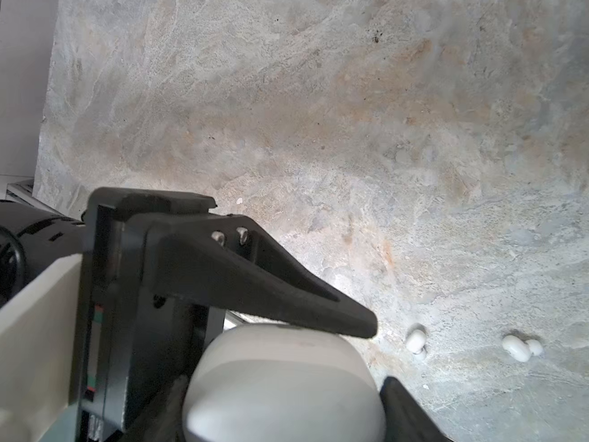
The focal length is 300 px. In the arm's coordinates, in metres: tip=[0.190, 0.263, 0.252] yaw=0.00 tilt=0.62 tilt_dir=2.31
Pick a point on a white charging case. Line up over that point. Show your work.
White charging case: at (278, 417)
Where the gripper would land: (274, 395)
Gap right in the picture ≈ 0.006 m
Gap up in the picture ≈ 0.001 m
Picture right, in the arm's axes = (cos(yaw), sin(yaw)) = (cos(0.00), sin(0.00)) = (1.000, 0.000)
Picture up, in the arm's axes = (-sin(yaw), cos(yaw)) = (0.000, 1.000)
Move = gap right × picture right + gap up × picture up = 0.006 × (1.000, 0.000) + 0.001 × (0.000, 1.000) = (0.006, 0.001) m
Goal = tip + move = (0.190, 0.263) + (0.006, 0.001) = (0.196, 0.264) m
Distance to move = √(0.006² + 0.001²) = 0.006 m
Lined up before moving (within 0.02 m)? 0.006 < 0.02, so yes
